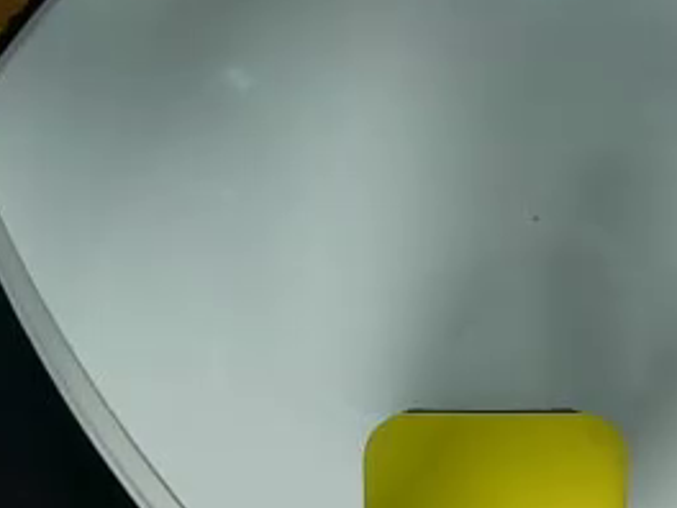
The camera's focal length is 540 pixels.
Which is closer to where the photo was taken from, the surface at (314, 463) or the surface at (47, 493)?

the surface at (314, 463)

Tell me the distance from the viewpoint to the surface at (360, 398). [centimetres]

17.0 cm

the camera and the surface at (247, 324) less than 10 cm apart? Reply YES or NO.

NO

